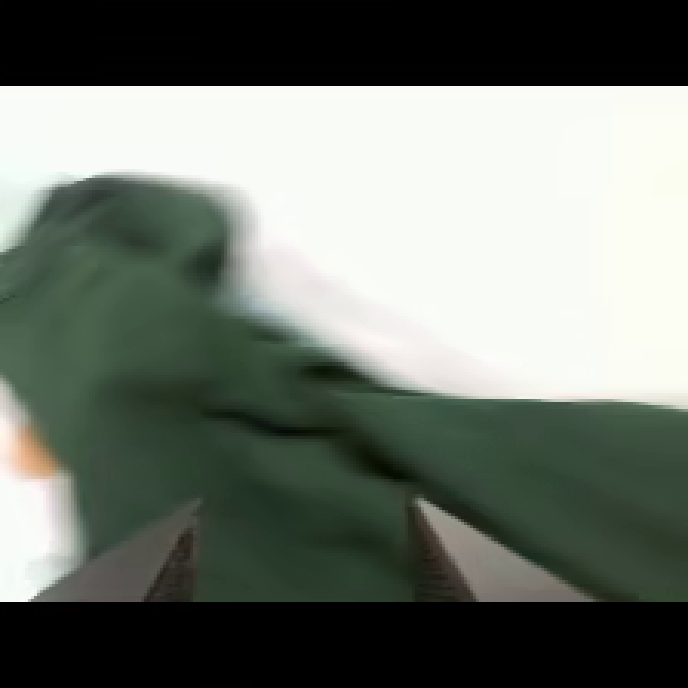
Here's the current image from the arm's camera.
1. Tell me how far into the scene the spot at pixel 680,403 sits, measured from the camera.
around 28 centimetres
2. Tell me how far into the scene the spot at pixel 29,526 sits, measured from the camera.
around 38 centimetres
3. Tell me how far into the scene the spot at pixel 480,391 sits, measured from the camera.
around 30 centimetres
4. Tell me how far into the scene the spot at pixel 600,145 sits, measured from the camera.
around 29 centimetres
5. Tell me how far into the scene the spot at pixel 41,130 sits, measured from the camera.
around 40 centimetres
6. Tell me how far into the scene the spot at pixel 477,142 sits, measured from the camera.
around 31 centimetres
